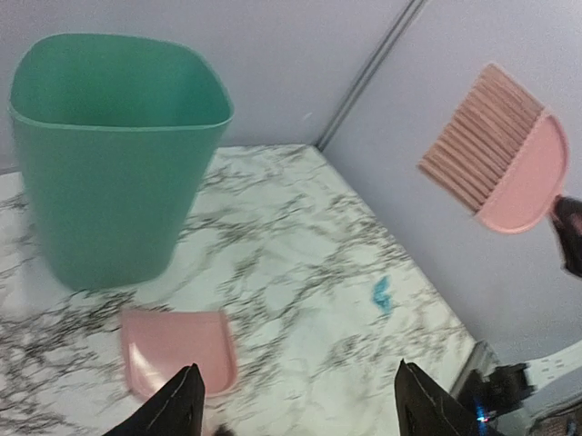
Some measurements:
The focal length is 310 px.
left/right distance from the fingertips to the pink dustpan at pixel 162,342

About 17.0 cm left.

What's the remaining forward stroke to the pink dustpan at pixel 162,342?

Still 18.5 cm.

